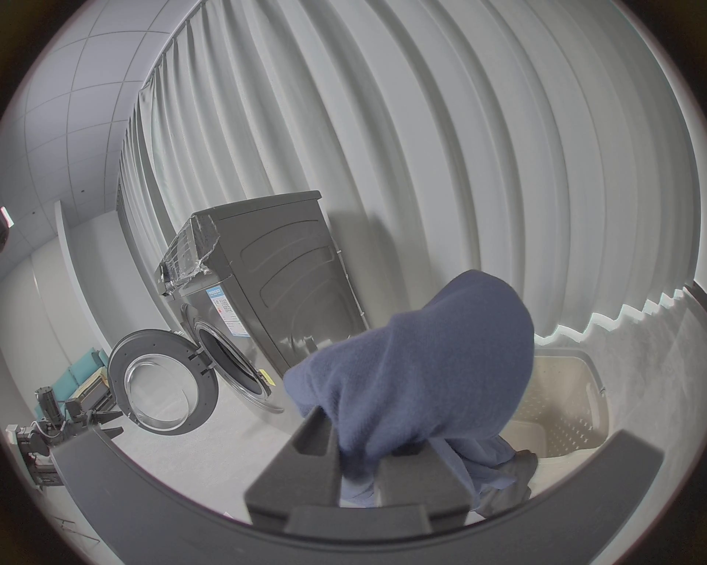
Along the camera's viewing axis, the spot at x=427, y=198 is 62 cm out.
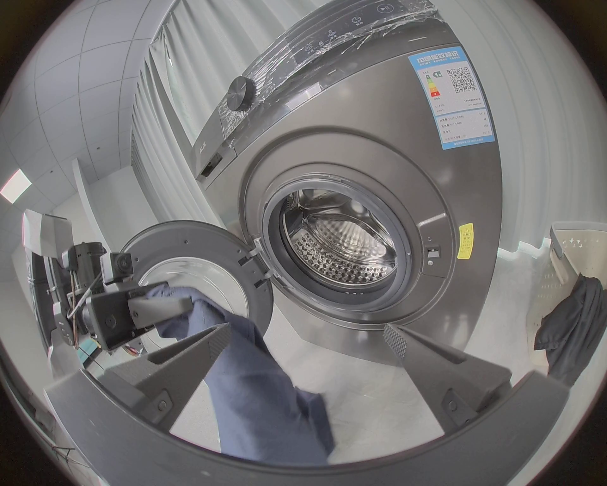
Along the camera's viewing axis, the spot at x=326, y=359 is 55 cm out.
